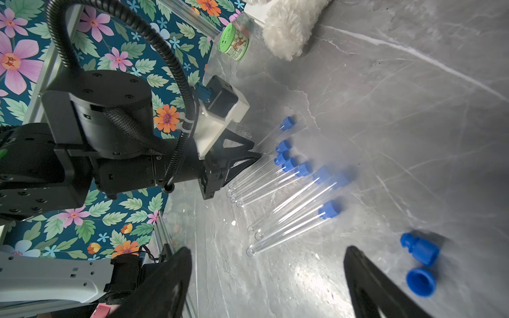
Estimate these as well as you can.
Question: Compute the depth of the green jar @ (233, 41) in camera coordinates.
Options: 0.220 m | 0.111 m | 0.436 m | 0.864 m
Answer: 0.436 m

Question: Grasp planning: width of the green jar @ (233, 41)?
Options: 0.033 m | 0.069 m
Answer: 0.069 m

